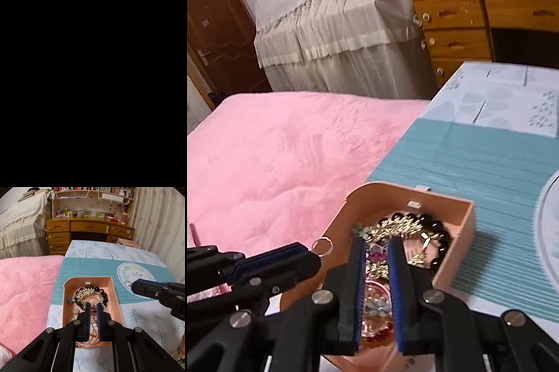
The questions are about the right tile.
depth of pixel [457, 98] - 0.429 m
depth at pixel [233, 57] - 2.569 m
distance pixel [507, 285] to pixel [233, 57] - 3.351 m
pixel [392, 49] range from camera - 1.186 m
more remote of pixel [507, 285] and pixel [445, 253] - Pixel [445, 253]
